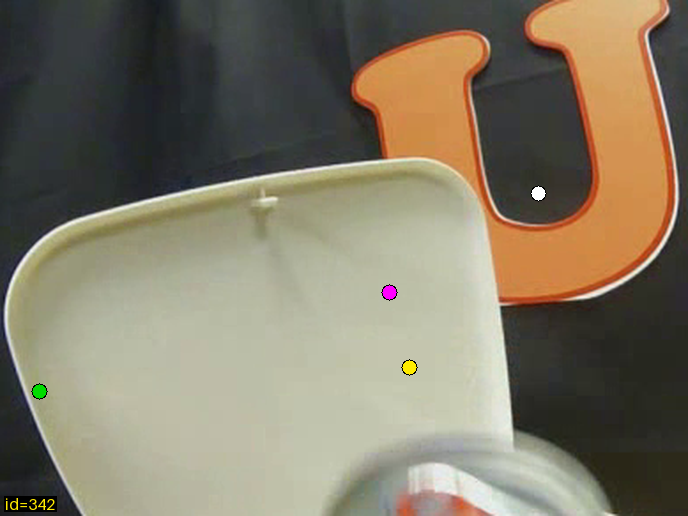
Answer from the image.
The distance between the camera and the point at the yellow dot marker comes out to 21.5 cm.
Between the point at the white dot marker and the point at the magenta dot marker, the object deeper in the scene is the point at the white dot marker.
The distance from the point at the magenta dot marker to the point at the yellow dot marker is 3.5 cm.
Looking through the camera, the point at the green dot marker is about 15.1 cm away.
